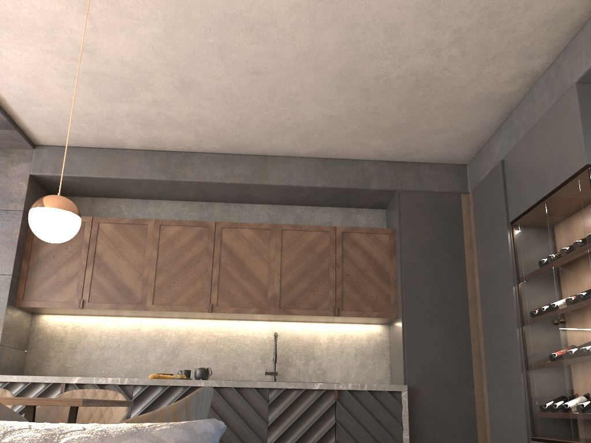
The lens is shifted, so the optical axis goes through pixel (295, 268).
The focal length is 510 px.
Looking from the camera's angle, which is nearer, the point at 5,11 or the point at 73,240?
the point at 5,11

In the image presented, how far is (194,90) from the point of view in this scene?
152 inches

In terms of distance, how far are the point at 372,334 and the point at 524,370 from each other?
1531 millimetres

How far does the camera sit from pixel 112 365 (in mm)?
4718

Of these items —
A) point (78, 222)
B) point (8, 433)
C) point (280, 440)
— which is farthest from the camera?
point (280, 440)

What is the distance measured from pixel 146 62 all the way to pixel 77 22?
498mm

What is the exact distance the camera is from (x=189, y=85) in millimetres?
3804

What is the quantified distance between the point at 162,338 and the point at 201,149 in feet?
5.93

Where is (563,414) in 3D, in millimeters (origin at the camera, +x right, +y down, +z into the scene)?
(1690, 924, 3220)

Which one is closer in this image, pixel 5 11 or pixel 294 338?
pixel 5 11

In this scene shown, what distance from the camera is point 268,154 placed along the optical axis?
15.8 feet

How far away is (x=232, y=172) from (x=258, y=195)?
366 millimetres

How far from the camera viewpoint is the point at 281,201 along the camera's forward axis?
514 cm

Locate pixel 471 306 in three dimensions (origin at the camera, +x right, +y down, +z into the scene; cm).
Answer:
(157, 34, 453)

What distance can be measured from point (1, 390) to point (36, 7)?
2321 mm

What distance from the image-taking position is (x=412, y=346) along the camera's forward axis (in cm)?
440

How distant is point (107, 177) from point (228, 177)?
1.11 m

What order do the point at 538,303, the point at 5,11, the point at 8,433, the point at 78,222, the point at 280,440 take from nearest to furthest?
the point at 8,433, the point at 78,222, the point at 5,11, the point at 538,303, the point at 280,440

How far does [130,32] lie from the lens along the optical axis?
3275 mm

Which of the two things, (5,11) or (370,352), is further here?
(370,352)

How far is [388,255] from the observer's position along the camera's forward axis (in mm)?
4783

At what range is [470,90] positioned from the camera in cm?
379

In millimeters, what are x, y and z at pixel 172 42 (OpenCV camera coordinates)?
(-812, -1485, 3360)
